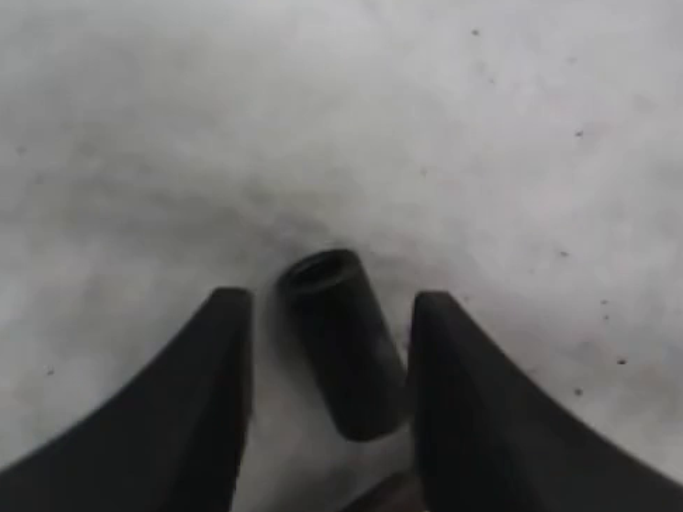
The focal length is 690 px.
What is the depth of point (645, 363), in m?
0.194
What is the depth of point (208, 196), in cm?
13.7
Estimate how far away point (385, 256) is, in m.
0.156
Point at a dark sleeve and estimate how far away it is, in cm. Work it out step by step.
Position in the image: (343, 342)
Edges: (306, 257), (385, 434)
Span in the image = sqrt((385 - 306)^2 + (434 - 257)^2) = 194 px
Physical span ≈ 3.7 cm
Depth = focal length * physical span / span in the image = 690 * 3.7 / 194 = 13.2 cm
